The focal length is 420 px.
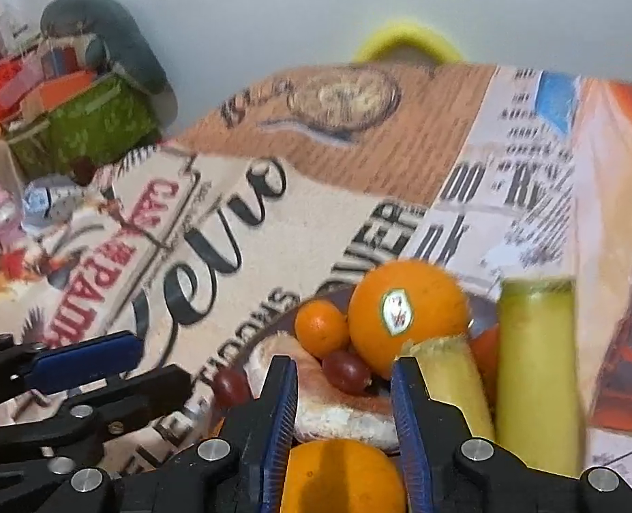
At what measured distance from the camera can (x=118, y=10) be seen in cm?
118.5

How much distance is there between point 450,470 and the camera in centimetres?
7.2

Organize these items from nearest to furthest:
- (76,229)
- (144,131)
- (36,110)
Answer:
(76,229) → (36,110) → (144,131)

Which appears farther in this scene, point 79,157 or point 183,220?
point 79,157

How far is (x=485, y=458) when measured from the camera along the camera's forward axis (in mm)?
71

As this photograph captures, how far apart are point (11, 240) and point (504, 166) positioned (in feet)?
3.14

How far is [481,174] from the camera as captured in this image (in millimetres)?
348

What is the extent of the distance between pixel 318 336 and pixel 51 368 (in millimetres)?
138

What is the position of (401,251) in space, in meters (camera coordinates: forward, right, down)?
(0.309, 0.063, -0.004)

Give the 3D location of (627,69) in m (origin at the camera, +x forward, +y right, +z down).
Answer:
(0.885, 0.889, -0.554)

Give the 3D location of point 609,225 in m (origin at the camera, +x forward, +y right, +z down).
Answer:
(0.258, 0.216, -0.025)

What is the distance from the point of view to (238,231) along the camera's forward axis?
351mm

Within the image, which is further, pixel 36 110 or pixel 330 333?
pixel 36 110

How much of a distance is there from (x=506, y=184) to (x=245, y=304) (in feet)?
0.76

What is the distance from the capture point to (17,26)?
131.2 centimetres

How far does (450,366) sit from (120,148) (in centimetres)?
152.1

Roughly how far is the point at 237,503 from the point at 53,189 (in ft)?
2.38

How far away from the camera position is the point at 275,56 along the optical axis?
1.27 m

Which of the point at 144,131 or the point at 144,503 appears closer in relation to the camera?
the point at 144,503

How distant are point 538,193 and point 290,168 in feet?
0.74

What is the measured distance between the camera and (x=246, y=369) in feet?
0.73

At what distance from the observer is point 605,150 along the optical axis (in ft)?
1.01

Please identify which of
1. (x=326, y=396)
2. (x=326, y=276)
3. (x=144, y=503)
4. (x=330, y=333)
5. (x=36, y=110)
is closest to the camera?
(x=144, y=503)
